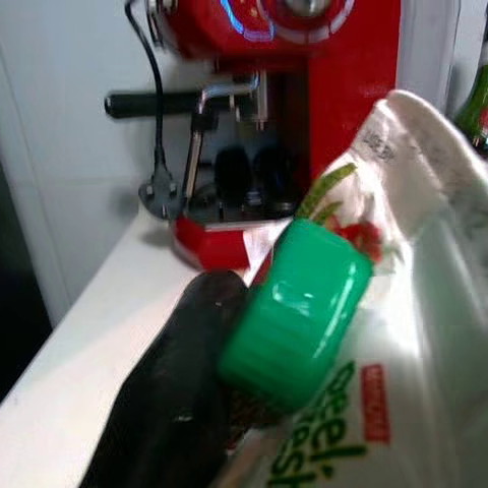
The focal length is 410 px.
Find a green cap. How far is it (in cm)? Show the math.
Pixel: (296, 310)
Endpoints: (252, 296), (342, 340)
Apparent span = √((342 - 252)² + (340 - 296)²) = 100 px
Physical span ≈ 1.7 cm
Distance from the camera = focal length · physical span / apparent span = 410 · 1.7 / 100 = 7.0 cm
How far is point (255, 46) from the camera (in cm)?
30.7
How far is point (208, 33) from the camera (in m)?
0.301
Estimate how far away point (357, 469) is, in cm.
6.8
